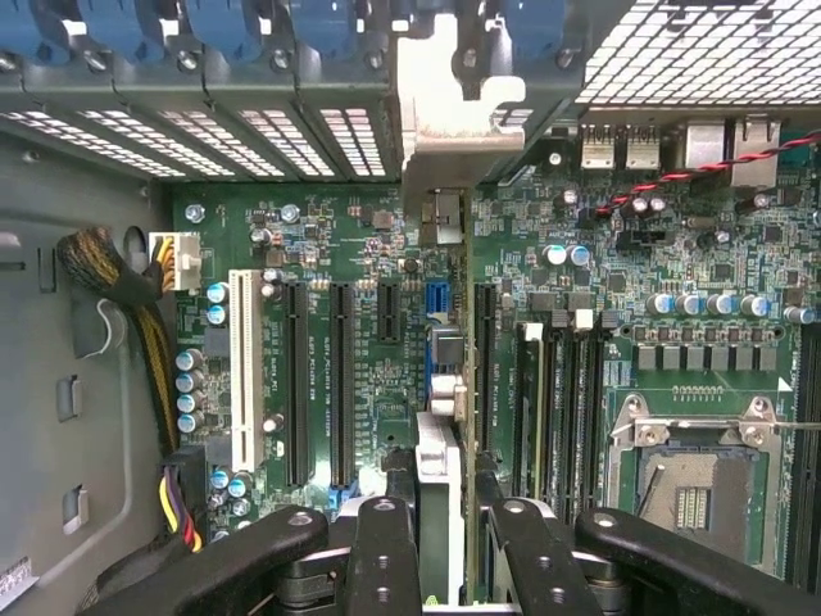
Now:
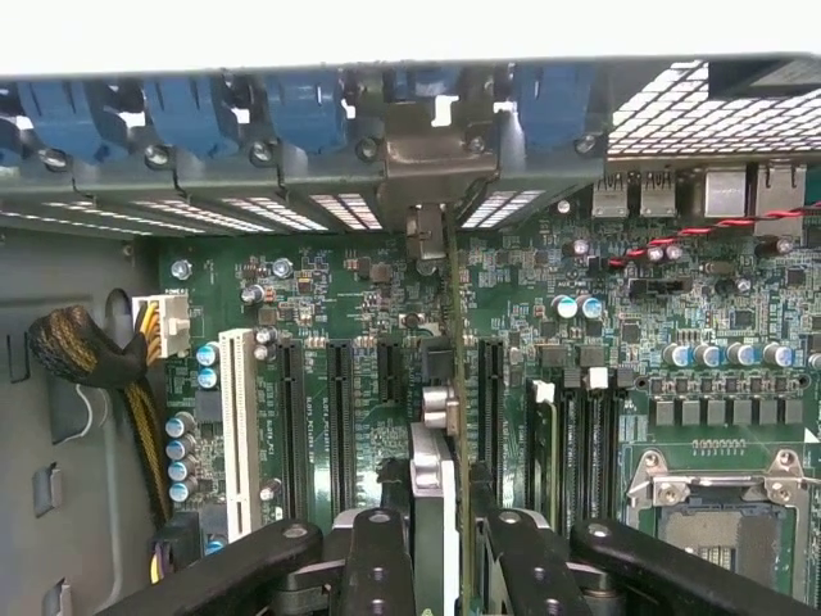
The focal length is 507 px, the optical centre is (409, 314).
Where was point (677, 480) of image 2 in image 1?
[658, 423]
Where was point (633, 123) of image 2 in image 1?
[615, 64]
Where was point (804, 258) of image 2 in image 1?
[781, 216]
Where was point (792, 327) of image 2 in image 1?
[768, 281]
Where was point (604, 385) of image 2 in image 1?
[590, 326]
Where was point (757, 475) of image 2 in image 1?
[733, 419]
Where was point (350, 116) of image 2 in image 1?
[360, 29]
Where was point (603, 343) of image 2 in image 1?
[590, 291]
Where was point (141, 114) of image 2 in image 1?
[175, 22]
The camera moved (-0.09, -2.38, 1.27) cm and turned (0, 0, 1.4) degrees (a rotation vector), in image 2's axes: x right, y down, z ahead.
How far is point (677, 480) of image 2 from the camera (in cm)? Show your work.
Same point in image 1: (658, 423)
Lens distortion: small
Corrected for the turn = (658, 423) rotated by (0, 0, -1.4) degrees = (661, 417)
Shift in y = 417 - 480 = -63 px
Pixels from centre = 417 - 314 = 103 px
Depth = (focal length × move down - pixels from centre × move ahead) / shift = (507 × (-2.38) - 103 × 1.27) / (-63) = (-1206.66 - 130.81) / (-63) = -1337.47 / (-63) = 21.2 cm
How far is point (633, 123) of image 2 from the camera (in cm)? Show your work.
Same point in image 1: (615, 64)
Lens distortion: small
Corrected for the turn = (615, 64) rotated by (0, 0, -1.4) degrees = (609, 59)
Shift in y = 59 - 123 = -64 px
Pixels from centre = 59 - 314 = -255 px
Depth = (focal length × move down - pixels from centre × move ahead) / shift = (507 × (-2.38) - (-255) × 1.27) / (-64) = (-1206.66 - (-323.85)) / (-64) = -882.81 / (-64) = 13.8 cm
